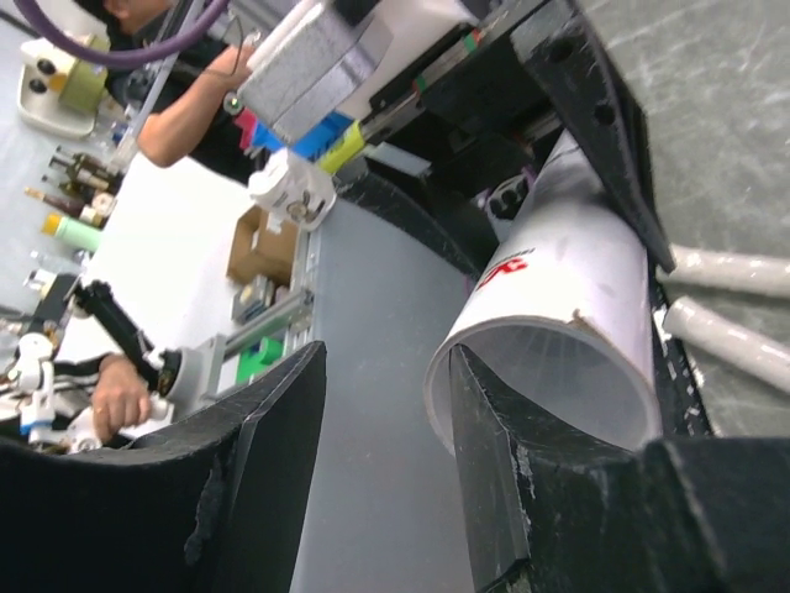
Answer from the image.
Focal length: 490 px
The approach depth from the fingertips to the white tube seen at [760, 357] is about 3.4 inches.
